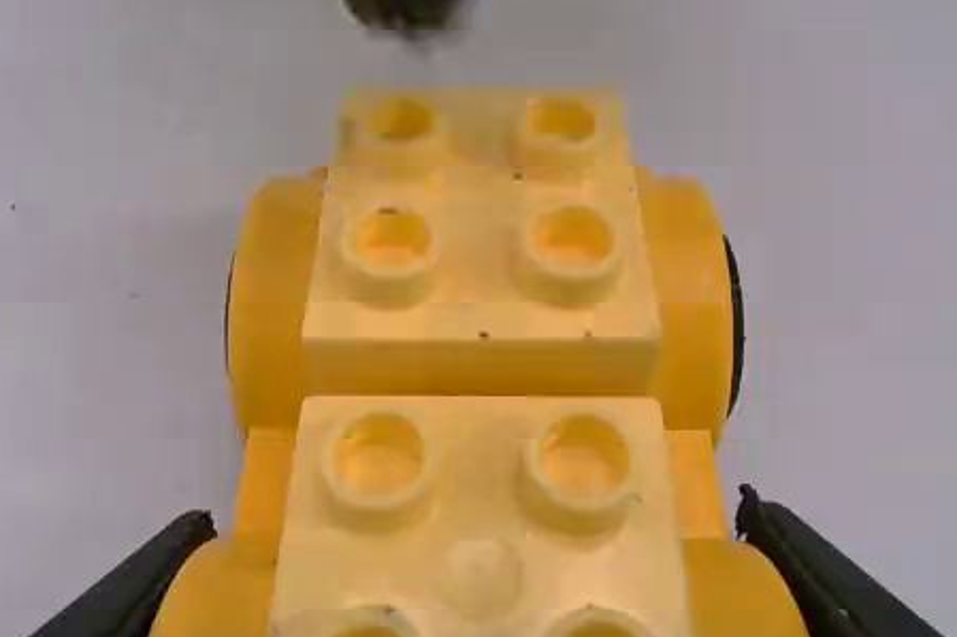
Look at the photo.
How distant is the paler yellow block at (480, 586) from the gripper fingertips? 35 mm.
